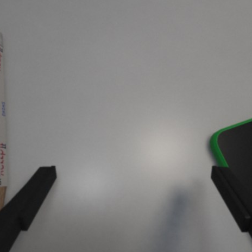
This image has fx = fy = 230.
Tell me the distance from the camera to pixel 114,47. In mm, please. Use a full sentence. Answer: The camera is separated from pixel 114,47 by 179 mm.
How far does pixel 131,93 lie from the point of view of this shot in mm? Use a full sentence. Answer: The photo places pixel 131,93 at a depth of 168 mm.
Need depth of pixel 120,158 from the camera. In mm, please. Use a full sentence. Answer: The camera's distance to pixel 120,158 comes out to 151 mm.
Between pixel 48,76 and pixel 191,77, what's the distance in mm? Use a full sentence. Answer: As the crow flies, pixel 48,76 to pixel 191,77 is 107 mm.
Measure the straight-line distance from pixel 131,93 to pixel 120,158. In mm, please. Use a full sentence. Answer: The Euclidean distance from pixel 131,93 to pixel 120,158 measures 49 mm.
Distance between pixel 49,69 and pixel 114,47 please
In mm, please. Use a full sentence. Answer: Measured in 3D, the distance from pixel 49,69 to pixel 114,47 is 52 mm.
